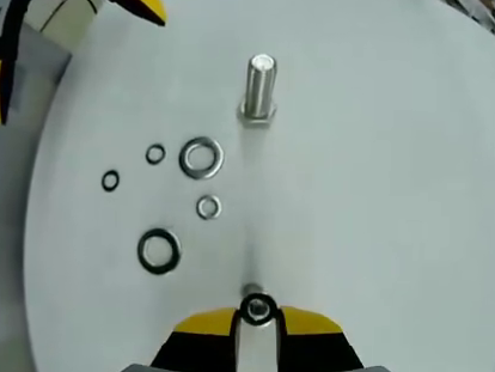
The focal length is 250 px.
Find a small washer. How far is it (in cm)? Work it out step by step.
Position in the image: (202, 141)
Edges: (179, 157), (222, 157)
Apparent size = 222 - 179 = 43 px
Actual size ≈ 3.6 cm
Distance from the camera = focal length · actual size / apparent size = 250 · 3.6 / 43 = 20.9 cm
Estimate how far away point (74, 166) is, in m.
0.198
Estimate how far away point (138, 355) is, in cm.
16.3
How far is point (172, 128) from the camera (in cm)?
20.8
